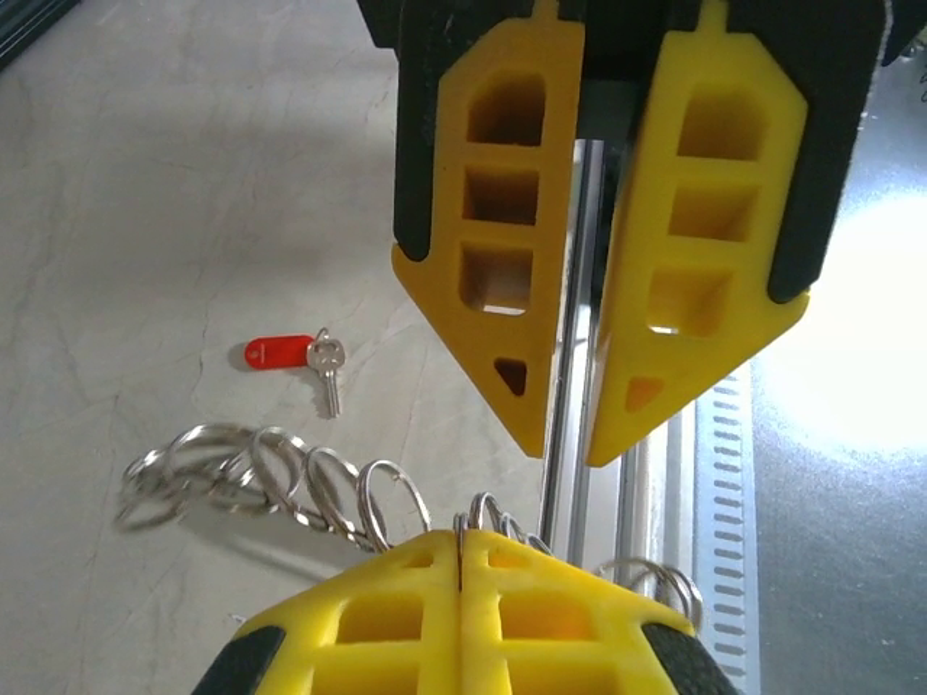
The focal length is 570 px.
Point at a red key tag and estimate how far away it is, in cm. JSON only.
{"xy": [271, 351], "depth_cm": 38.0}
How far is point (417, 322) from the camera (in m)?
0.402
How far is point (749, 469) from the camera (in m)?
0.381
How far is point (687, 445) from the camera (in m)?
0.384
